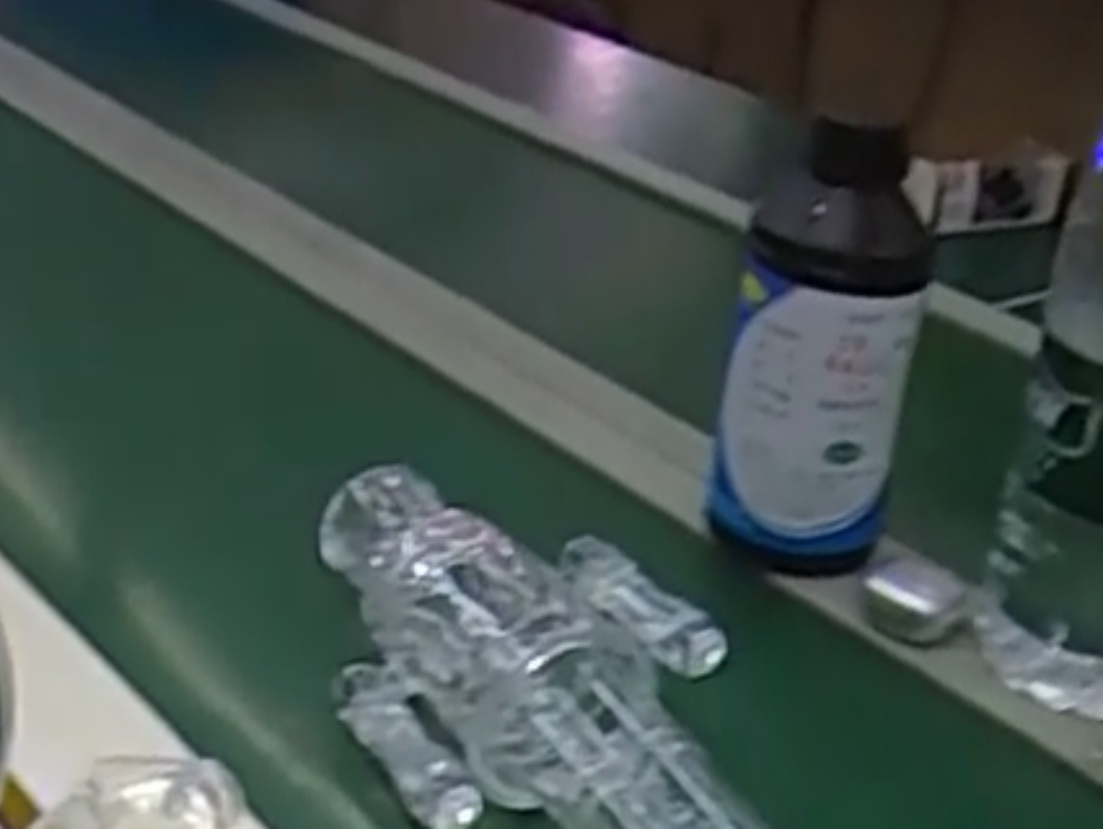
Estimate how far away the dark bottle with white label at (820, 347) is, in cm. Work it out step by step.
Edge pixels: (865, 127), (786, 573)
Real size: about 21.4 cm
Size in the image = sqrt((865 - 786)^2 + (573 - 127)^2) = 453 px
Focal length: about 1700 px
Depth = focal length * real size / size in the image = 1700 * 21.4 / 453 = 80.3 cm
